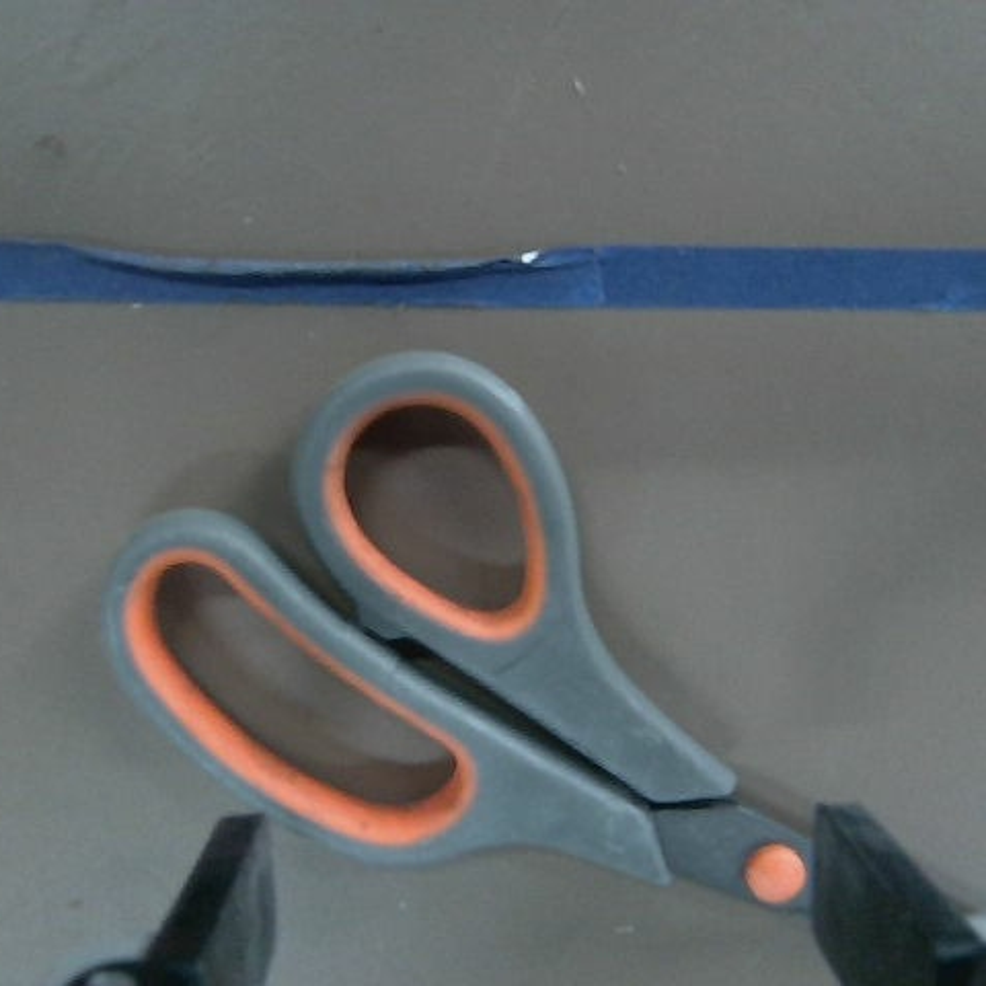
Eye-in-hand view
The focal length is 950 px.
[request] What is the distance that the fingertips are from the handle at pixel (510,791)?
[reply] Around 1.1 cm.
